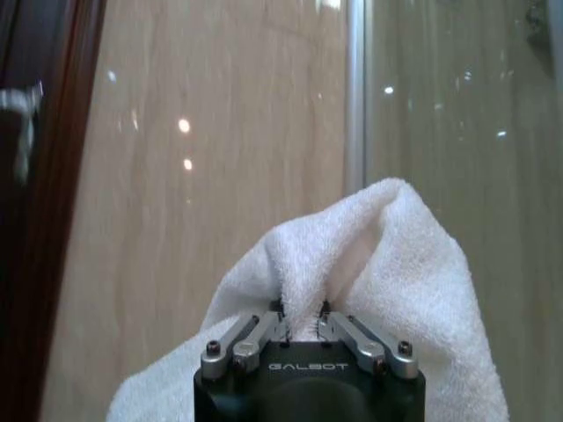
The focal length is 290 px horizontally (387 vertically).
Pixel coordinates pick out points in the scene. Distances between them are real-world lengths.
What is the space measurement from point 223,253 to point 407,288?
404 mm

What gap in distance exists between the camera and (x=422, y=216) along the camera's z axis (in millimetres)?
196

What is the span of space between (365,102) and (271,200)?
273 millimetres

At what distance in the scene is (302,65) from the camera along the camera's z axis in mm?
631

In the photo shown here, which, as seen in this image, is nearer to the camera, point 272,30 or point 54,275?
point 54,275

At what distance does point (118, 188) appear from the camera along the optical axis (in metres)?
0.515

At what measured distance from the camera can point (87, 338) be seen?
18.76 inches

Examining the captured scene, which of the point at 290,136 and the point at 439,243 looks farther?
the point at 290,136

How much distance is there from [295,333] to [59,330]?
491 mm

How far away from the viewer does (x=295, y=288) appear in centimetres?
17.9

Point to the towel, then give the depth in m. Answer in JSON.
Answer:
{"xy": [369, 255], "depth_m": 0.196}

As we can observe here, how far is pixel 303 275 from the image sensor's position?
0.594ft

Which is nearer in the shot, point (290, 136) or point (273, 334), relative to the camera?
point (273, 334)

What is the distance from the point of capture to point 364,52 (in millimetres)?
655

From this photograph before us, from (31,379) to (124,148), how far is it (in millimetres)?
316

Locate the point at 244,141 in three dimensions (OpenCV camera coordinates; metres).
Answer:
(-0.080, -0.110, 0.576)

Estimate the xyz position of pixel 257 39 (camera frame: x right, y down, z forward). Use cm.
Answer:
(-5.9, -28.4, 61.6)

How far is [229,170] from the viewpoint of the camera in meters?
0.560
